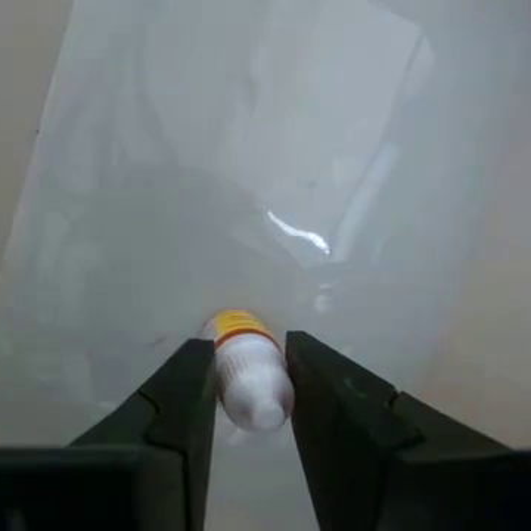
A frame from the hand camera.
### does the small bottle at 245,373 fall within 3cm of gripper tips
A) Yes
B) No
A)

